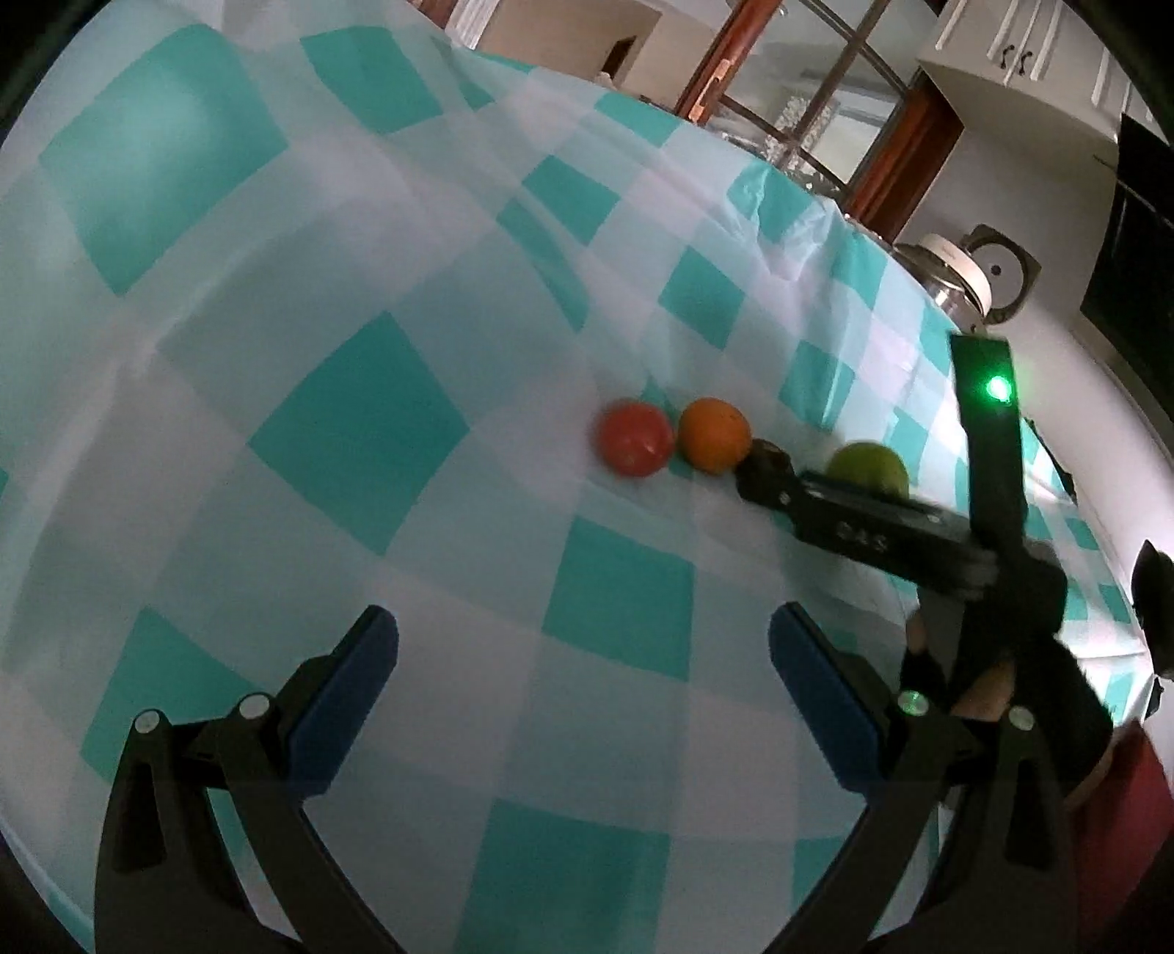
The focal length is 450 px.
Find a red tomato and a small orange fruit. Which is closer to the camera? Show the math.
Red tomato: at (633, 432), depth ≈ 19.7 cm
Small orange fruit: at (715, 435), depth ≈ 22.4 cm
Compare the depths: 19.7 < 22.4
Closer: red tomato
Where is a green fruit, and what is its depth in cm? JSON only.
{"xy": [870, 465], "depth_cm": 24.8}
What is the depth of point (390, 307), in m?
0.12
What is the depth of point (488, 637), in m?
0.13
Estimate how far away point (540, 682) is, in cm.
12.7
